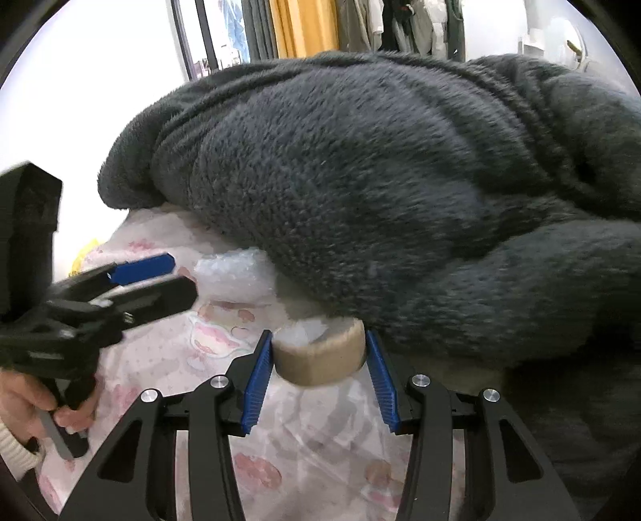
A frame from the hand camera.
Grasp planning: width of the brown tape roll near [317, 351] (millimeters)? 42 mm, roughly.
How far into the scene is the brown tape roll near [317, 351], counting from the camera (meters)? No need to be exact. About 0.10 m.
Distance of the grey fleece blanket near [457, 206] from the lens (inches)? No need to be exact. Its depth is about 4 in.
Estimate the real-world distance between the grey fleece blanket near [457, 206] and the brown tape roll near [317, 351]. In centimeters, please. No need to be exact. The distance is about 10 cm.
